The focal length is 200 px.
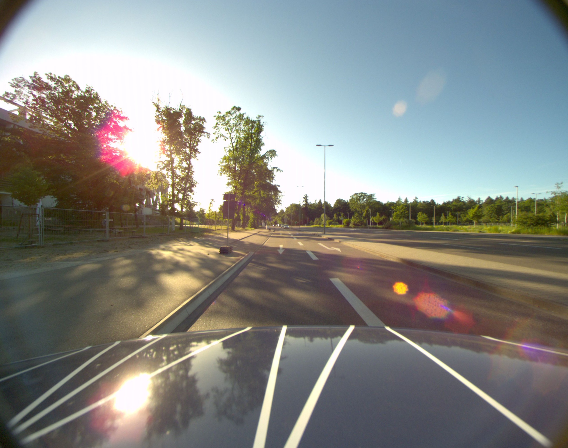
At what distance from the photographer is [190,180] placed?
93.6ft

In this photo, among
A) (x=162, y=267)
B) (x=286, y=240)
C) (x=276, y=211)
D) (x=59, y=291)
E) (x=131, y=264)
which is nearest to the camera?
(x=59, y=291)

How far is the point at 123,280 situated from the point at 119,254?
541 cm

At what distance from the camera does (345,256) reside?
9773 millimetres

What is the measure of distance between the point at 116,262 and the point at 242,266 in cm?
487

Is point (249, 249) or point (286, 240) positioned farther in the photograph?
point (286, 240)

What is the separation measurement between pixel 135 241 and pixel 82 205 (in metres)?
20.6

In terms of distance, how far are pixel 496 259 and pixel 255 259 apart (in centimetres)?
1027

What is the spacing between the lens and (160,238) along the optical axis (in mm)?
17754

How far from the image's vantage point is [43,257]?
815 cm

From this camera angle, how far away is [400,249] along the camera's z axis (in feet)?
35.4

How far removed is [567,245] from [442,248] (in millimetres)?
8230

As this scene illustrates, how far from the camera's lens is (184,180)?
32090 mm

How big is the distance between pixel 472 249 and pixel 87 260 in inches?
732

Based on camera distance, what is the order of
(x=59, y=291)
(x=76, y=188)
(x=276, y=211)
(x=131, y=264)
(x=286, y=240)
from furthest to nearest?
(x=276, y=211), (x=76, y=188), (x=286, y=240), (x=131, y=264), (x=59, y=291)

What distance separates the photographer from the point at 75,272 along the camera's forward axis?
6.14 meters

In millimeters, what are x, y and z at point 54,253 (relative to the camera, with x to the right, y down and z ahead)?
(-10444, 1238, 9030)

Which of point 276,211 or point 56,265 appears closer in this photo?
point 56,265

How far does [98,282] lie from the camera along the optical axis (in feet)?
17.1

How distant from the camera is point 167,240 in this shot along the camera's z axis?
1565cm

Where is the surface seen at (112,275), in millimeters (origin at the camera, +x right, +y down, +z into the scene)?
(-5154, 1456, 5945)

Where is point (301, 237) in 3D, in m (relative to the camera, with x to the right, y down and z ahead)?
(1.97, 1.31, 24.27)

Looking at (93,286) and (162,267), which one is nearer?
(93,286)
